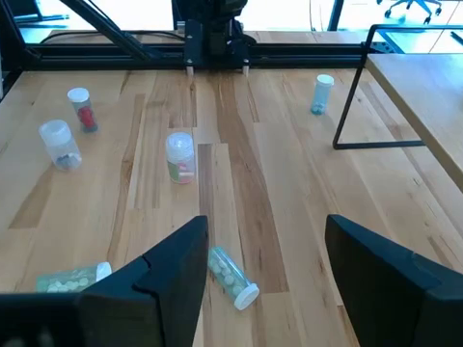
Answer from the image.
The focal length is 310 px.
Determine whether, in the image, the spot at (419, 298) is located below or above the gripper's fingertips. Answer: below
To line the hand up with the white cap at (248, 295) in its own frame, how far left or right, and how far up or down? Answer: 6 millimetres left; 150 millimetres down
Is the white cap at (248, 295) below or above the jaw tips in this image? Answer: below
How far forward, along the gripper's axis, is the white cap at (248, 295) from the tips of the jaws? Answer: approximately 135 millimetres
